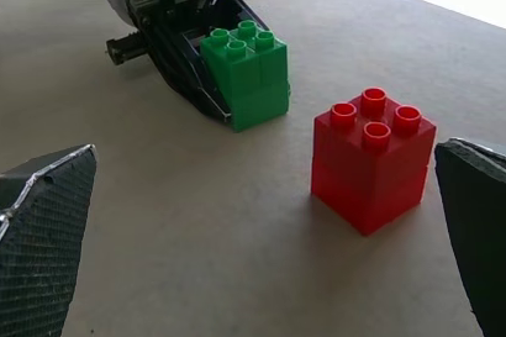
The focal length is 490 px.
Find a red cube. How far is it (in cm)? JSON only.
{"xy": [372, 141], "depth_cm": 15.8}
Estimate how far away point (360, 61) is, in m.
0.276
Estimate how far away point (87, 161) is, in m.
0.097
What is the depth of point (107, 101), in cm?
25.8
